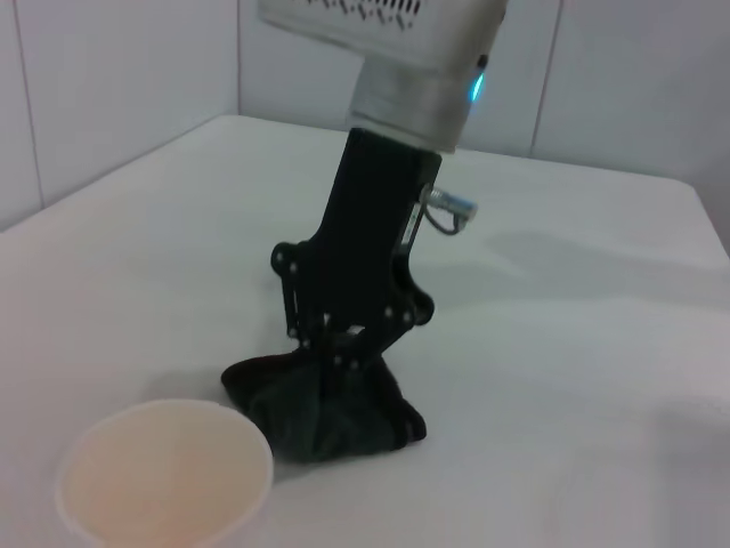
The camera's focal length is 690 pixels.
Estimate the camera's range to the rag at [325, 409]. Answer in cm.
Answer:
36.2cm
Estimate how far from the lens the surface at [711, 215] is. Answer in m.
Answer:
0.872m
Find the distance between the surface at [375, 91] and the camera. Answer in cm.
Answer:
31.2cm
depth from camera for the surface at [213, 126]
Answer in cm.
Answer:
88.4cm
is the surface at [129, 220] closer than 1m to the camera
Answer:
yes
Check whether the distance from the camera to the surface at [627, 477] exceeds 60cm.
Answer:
no
